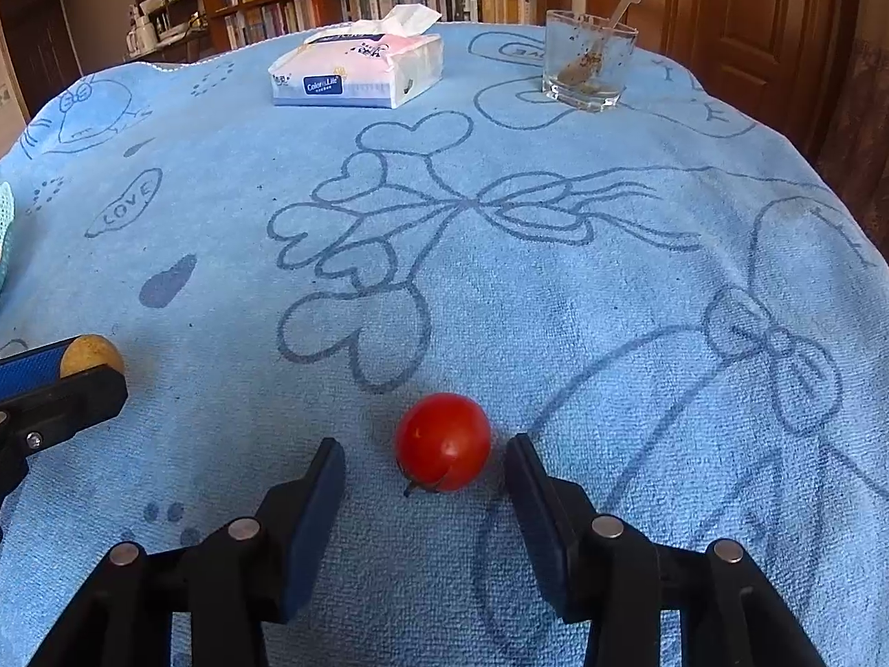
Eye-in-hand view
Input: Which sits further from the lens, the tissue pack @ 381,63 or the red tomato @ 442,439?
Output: The tissue pack.
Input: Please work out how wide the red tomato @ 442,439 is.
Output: 2.6 centimetres wide.
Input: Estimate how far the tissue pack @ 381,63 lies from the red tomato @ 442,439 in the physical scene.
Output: That's roughly 27.0 centimetres.
